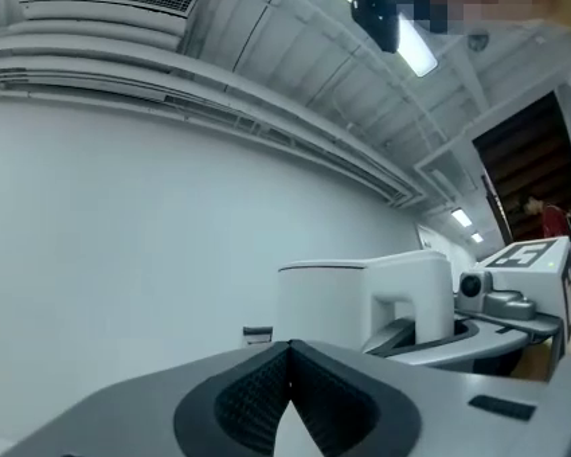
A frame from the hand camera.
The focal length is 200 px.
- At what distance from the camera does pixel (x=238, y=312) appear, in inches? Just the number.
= 41.3
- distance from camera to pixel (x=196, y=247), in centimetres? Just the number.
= 109.3
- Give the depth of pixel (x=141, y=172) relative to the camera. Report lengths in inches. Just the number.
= 43.3
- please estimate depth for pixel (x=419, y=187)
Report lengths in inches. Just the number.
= 84.8
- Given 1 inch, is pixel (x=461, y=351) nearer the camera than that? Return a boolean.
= False
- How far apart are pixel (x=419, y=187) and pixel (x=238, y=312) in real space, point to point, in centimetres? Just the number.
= 237.7
